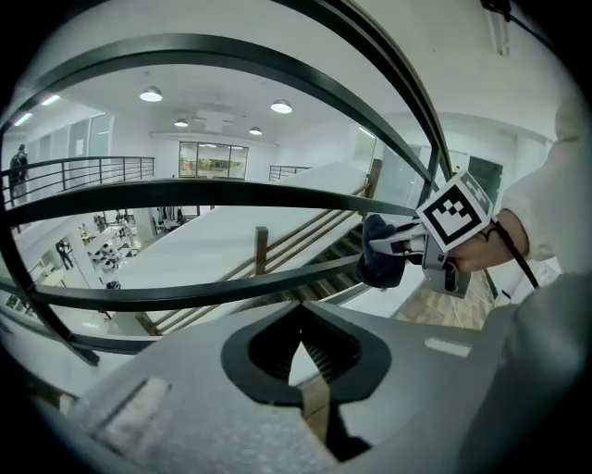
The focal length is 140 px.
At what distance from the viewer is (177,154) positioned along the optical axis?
4.811m

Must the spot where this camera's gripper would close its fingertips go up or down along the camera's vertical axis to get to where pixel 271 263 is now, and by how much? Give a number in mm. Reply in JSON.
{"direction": "down", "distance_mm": 388}

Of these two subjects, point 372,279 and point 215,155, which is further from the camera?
point 215,155

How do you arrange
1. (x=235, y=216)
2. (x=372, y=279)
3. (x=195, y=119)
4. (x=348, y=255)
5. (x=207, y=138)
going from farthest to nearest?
(x=207, y=138) > (x=195, y=119) > (x=348, y=255) > (x=235, y=216) > (x=372, y=279)

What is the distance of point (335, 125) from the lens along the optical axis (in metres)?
3.152

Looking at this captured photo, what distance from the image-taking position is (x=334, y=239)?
2.456 meters

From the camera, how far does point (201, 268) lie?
1593 mm

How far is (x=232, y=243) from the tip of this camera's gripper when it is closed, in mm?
1786

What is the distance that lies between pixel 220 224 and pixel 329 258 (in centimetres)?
174.3

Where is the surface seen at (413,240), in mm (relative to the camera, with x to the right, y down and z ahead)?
(174, 10, 181)

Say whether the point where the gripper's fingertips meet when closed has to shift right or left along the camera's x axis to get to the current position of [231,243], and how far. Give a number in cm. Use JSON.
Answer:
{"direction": "left", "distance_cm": 85.8}

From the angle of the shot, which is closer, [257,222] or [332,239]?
[257,222]

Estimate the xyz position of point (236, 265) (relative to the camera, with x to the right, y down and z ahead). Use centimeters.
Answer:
(-86.3, 43.4, 181.7)

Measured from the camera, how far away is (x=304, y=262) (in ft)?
7.629

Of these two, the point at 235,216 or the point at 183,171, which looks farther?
the point at 183,171

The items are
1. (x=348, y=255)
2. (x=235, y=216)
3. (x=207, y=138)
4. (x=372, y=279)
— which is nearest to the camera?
(x=372, y=279)

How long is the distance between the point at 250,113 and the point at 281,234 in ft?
18.408

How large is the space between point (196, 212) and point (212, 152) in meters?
3.215

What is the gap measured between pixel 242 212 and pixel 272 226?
1.414ft

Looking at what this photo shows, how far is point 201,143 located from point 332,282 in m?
7.982

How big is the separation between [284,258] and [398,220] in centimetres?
339.0

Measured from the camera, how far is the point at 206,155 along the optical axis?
563.3cm

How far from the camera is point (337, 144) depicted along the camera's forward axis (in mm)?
3296

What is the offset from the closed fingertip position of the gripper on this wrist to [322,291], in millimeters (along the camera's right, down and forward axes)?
(321, 758, 1779)

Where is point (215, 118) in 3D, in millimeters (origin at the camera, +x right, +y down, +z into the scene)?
(-2982, -4128, 3767)

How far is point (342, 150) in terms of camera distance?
3189 mm

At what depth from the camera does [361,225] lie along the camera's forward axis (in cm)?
252.1
